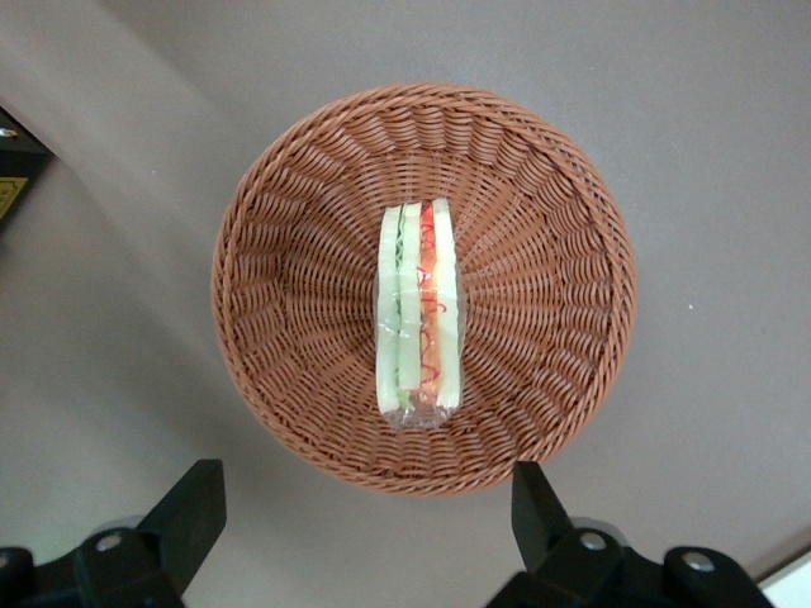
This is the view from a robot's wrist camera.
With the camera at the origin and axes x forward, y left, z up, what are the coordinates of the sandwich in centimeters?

(29.4, -0.6, -0.8)

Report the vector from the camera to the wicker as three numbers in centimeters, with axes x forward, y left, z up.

(38.4, 3.0, -11.6)

